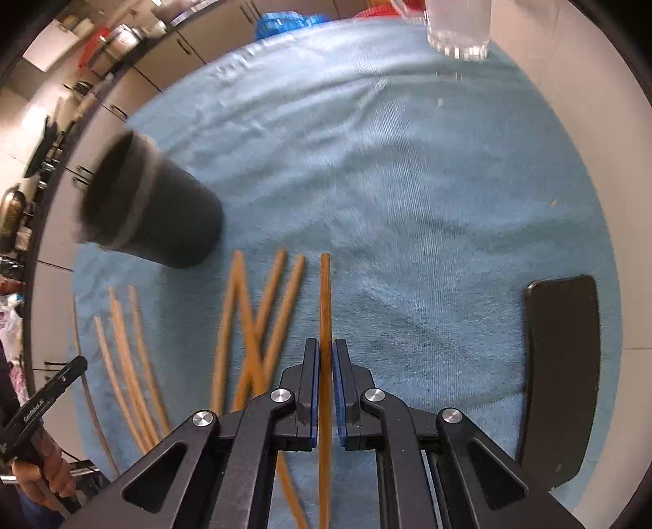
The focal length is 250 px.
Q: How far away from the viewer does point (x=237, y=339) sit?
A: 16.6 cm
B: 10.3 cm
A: A: 16.6 cm
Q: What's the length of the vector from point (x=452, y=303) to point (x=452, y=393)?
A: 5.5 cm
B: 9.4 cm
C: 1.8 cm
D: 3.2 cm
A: A: 5.5 cm
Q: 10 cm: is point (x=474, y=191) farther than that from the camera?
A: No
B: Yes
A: B: Yes
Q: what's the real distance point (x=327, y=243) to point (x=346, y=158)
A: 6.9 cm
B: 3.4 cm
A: A: 6.9 cm
